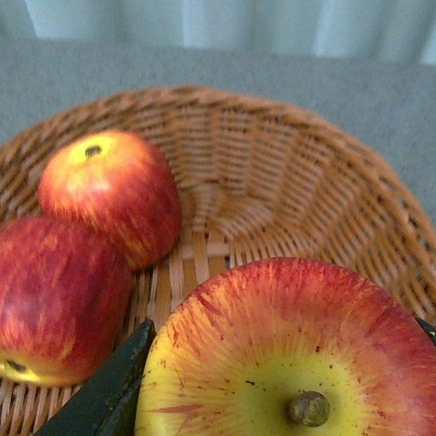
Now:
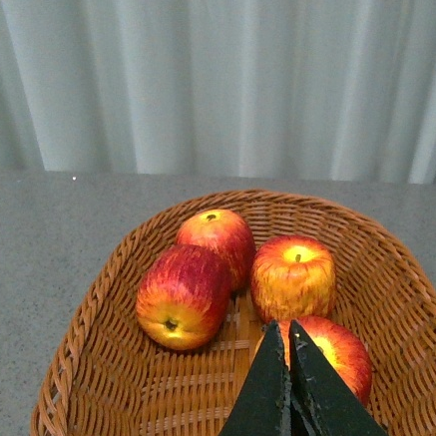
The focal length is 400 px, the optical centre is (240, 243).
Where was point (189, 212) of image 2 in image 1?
[76, 128]
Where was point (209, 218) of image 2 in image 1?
[88, 153]
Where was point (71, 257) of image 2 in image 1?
out of view
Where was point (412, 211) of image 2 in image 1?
[423, 110]
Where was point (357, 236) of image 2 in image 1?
[345, 180]
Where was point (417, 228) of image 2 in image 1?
[428, 141]
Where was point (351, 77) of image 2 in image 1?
out of view
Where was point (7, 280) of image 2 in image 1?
out of view
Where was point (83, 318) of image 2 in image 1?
out of view
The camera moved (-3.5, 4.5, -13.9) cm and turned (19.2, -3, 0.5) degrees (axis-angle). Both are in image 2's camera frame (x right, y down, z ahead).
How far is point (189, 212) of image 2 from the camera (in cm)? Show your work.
Match in image 1: (76, 128)
Lens distortion: small
Corrected for the turn = (76, 128) rotated by (-19.2, 3, -0.5) degrees = (105, 267)
Disparity in x = 105 - 189 = -84 px
Pixels from centre = 105 - 240 = -135 px
Depth = (focal length * move right - pixels from centre * move ahead) / disparity = (400 * (-3.5) - (-135) * (-13.9)) / (-84) = (-1400 - 1876.5) / (-84) = -3276.5 / (-84) = 39.0 cm
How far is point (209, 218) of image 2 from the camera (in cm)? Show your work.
Match in image 1: (88, 153)
Lens distortion: small
Corrected for the turn = (88, 153) rotated by (-19.2, 3, -0.5) degrees = (114, 290)
Disparity in x = 114 - 209 = -95 px
Pixels from centre = 114 - 240 = -126 px
Depth = (focal length * move right - pixels from centre * move ahead) / disparity = (400 * (-3.5) - (-126) * (-13.9)) / (-95) = (-1400 - 1751.4) / (-95) = -3151.4 / (-95) = 33.2 cm
